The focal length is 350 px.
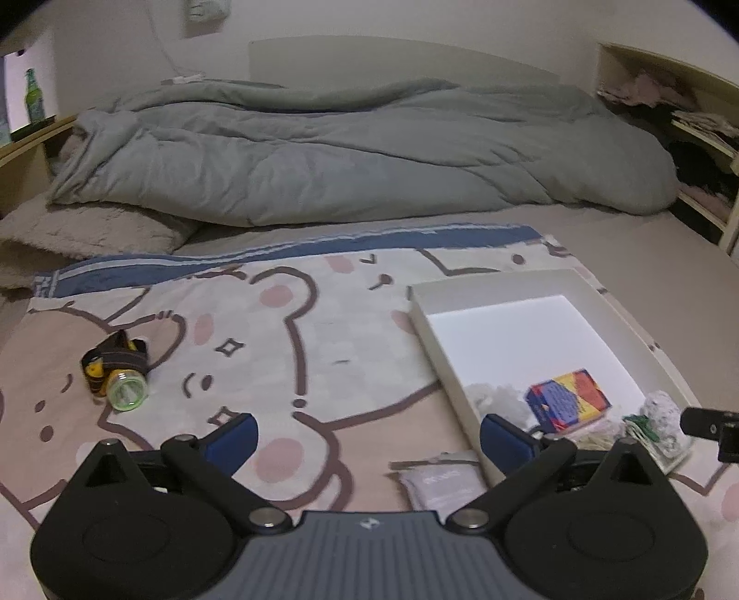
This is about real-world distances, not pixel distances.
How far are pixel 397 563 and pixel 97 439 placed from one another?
1.296ft

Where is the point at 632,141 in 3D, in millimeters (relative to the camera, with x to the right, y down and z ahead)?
(903, -671, 771)

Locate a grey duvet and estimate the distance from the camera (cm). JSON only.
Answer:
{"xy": [360, 153], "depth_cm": 63.4}

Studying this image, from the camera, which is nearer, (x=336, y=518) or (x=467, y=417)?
(x=336, y=518)

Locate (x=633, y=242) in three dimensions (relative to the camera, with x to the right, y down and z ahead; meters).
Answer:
(0.679, -0.243, 0.665)

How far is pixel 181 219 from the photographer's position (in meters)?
0.576

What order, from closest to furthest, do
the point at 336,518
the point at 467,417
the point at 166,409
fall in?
the point at 336,518, the point at 467,417, the point at 166,409

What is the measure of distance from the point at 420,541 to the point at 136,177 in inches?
26.07

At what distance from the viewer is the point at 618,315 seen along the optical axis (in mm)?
379

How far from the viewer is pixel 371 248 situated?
0.527m

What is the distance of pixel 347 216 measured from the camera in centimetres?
64.0

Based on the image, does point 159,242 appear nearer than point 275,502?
No

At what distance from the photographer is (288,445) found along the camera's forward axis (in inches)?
12.07

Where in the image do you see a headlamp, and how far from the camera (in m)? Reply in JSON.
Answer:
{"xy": [115, 369], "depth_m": 0.316}

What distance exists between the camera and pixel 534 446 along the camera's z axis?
9.8cm

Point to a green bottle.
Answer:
[34,94]

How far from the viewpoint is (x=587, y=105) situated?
2.844 ft

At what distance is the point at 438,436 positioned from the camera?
31.8 centimetres

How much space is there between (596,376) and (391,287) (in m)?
0.299

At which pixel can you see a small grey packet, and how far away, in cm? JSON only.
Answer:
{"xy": [439, 484], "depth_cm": 26.0}

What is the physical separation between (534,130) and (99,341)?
1088mm
